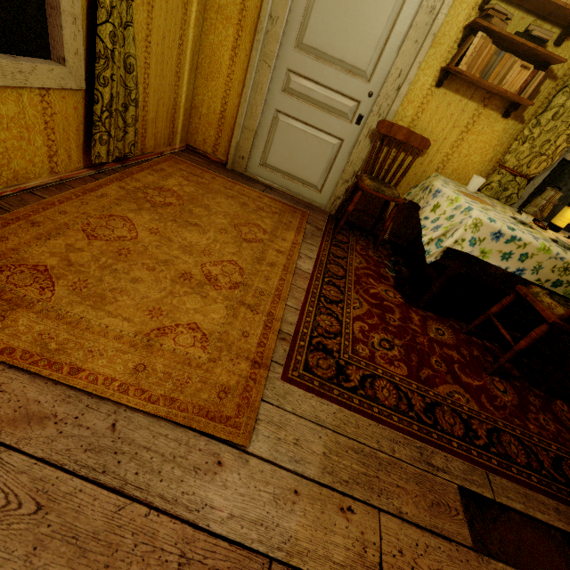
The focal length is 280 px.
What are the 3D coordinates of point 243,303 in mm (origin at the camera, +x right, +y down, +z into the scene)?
(-248, 109, 1708)

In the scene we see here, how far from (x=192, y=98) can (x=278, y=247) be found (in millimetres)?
2153

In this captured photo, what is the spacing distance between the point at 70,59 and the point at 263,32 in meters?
1.78

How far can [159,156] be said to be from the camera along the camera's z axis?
302 cm

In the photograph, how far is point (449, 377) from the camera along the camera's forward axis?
6.10 feet

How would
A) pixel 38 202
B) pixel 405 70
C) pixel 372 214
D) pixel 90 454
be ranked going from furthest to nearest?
pixel 372 214 → pixel 405 70 → pixel 38 202 → pixel 90 454

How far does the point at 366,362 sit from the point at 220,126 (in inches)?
119

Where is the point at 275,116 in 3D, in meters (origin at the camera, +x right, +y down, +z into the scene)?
(-0.10, -1.86, 3.14)

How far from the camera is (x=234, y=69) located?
2.94 m

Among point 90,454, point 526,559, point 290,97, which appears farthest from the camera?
point 290,97

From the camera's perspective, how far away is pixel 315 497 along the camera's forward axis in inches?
41.8

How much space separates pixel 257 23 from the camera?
2.66 m

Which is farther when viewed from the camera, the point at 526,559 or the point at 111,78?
the point at 111,78

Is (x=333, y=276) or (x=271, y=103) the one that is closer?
(x=333, y=276)

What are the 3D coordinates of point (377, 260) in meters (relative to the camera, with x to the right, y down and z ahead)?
(0.93, -0.25, 2.88)

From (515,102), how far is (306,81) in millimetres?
1914

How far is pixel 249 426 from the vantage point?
1162mm

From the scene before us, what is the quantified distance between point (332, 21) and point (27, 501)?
371 centimetres

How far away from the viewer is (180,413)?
111 centimetres

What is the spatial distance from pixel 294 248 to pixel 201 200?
930 millimetres

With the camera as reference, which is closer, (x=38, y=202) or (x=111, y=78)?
(x=38, y=202)

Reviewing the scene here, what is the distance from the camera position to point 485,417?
169cm

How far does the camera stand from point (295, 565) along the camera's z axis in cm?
90
